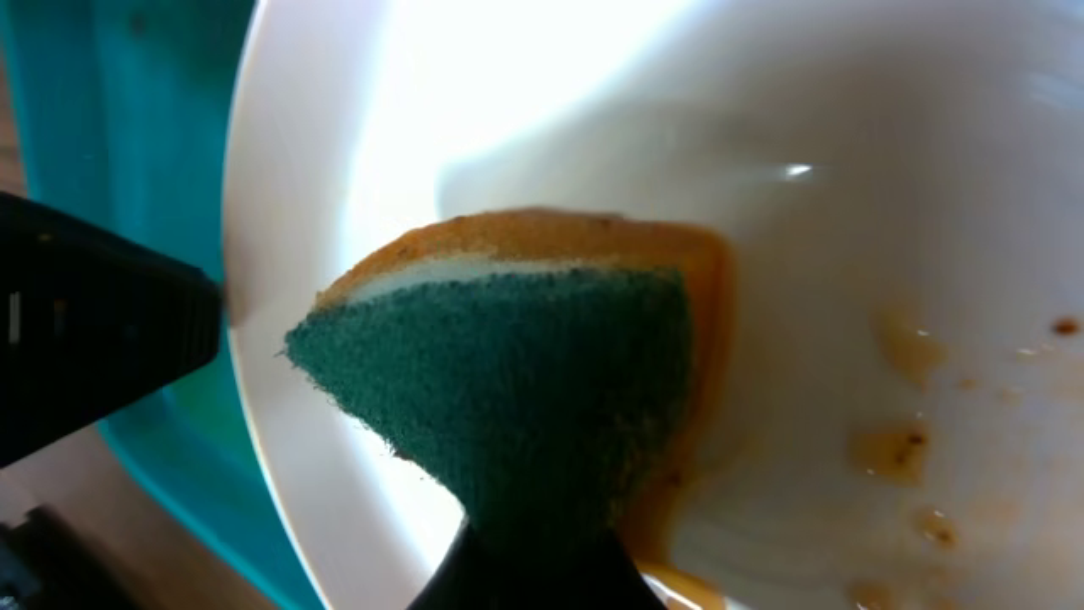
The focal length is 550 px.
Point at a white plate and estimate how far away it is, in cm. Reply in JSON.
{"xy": [852, 129], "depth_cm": 6.7}
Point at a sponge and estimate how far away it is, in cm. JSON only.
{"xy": [498, 339], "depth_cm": 6.1}
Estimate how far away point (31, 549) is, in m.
0.280
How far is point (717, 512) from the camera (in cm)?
8.7
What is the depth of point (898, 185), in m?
0.066
